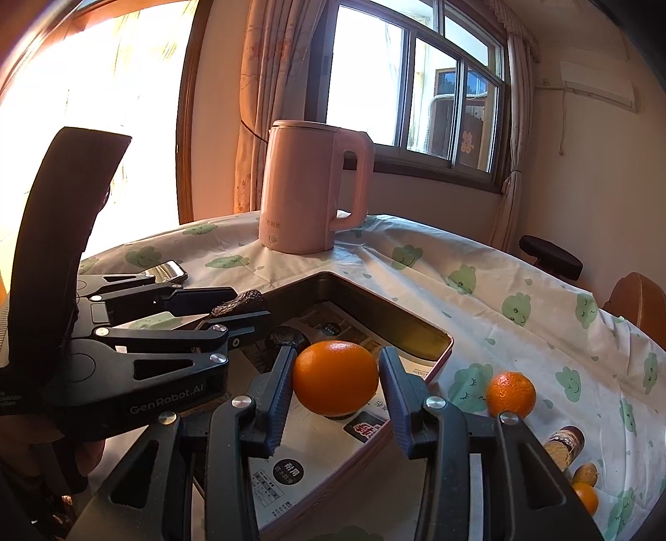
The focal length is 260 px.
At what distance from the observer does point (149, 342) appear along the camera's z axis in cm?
8.7

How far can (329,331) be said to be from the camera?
24.8 centimetres

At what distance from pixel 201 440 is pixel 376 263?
1.126ft

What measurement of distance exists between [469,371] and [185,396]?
22.9cm

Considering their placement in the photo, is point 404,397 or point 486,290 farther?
point 486,290

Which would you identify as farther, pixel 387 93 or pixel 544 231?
pixel 544 231

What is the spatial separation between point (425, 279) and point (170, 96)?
114.1cm

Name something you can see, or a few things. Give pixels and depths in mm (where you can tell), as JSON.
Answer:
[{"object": "orange", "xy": [335, 377], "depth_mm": 98}, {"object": "little bottle", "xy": [562, 443]}]

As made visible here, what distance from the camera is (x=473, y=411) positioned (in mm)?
170

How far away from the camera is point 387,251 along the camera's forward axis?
0.400m

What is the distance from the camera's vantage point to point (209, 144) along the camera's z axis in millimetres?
809

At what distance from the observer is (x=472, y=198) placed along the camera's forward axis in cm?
166.6

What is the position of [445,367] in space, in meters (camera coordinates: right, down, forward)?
(0.102, 0.075, 0.215)

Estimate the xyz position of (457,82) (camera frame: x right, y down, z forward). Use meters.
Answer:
(0.859, -1.446, 1.218)

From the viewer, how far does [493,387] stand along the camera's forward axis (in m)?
0.167

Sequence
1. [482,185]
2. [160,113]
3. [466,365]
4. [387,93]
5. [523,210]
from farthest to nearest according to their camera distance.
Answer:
[523,210] → [482,185] → [387,93] → [160,113] → [466,365]

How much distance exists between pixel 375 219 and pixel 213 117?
32.58 inches

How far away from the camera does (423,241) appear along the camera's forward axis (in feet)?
1.274
